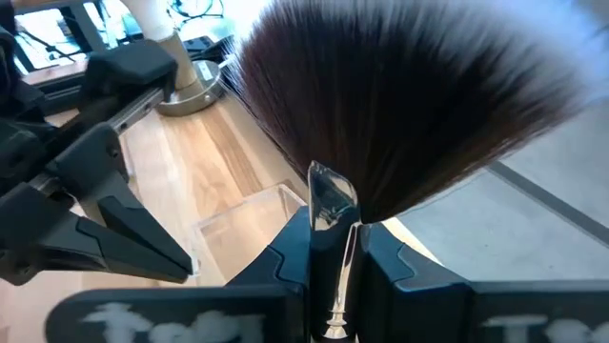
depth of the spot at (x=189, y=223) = 25.3 cm
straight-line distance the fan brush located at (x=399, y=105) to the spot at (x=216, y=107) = 34.8 cm
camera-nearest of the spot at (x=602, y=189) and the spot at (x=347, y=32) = The spot at (x=347, y=32)
